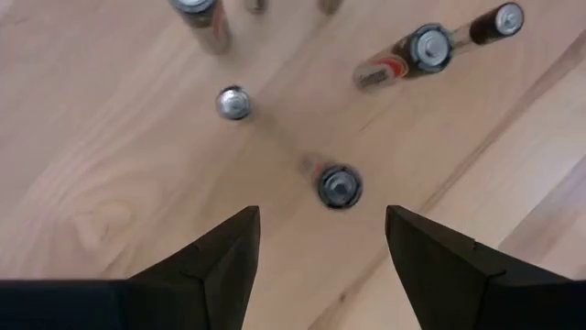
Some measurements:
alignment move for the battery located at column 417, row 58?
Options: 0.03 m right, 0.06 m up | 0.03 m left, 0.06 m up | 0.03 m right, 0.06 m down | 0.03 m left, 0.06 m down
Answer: 0.03 m right, 0.06 m up
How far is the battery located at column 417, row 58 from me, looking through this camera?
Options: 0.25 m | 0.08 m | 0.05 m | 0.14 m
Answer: 0.08 m
